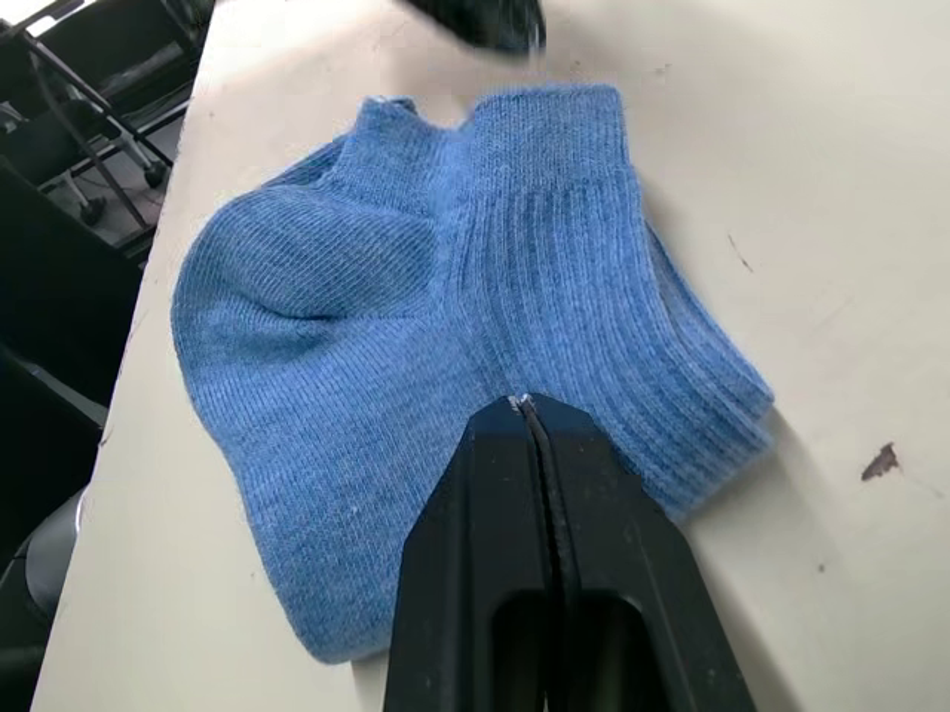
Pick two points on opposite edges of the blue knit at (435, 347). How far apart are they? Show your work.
Physical span ≈ 9.6 cm
Edge pixels: (218, 443), (662, 249)
Span in pixels = sqrt((662 - 218)^2 + (443 - 249)^2) = 485 px
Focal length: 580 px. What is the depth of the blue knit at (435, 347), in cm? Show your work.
Depth = focal length * physical span / span in pixels = 580 * 9.6 / 485 = 11.5 cm
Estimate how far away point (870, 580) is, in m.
0.077
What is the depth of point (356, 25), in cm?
28.0
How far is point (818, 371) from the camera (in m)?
0.095
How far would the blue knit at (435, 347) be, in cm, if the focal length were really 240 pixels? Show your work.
Depth = focal length * physical span / span in pixels = 240 * 9.6 / 485 = 4.8 cm
